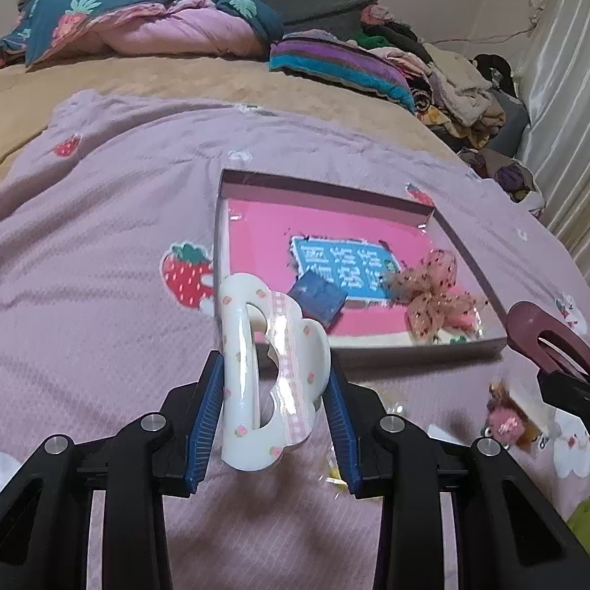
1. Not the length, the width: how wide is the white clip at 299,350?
Somewhere near 1.4 in.
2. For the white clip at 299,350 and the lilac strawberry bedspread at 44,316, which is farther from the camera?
Farther: the lilac strawberry bedspread
